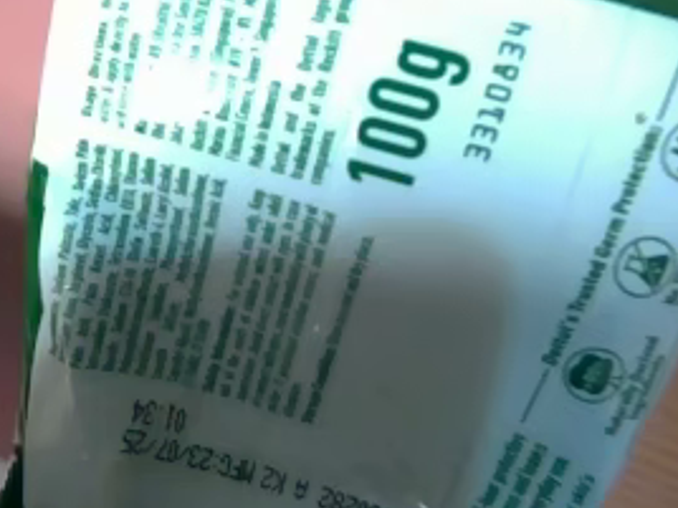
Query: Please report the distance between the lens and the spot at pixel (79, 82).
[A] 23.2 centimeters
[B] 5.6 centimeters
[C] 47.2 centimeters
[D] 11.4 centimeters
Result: [B] 5.6 centimeters
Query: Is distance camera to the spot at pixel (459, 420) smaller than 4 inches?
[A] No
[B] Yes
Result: [B] Yes
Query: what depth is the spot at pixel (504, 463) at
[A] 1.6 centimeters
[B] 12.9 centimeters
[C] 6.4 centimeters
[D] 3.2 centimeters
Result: [C] 6.4 centimeters
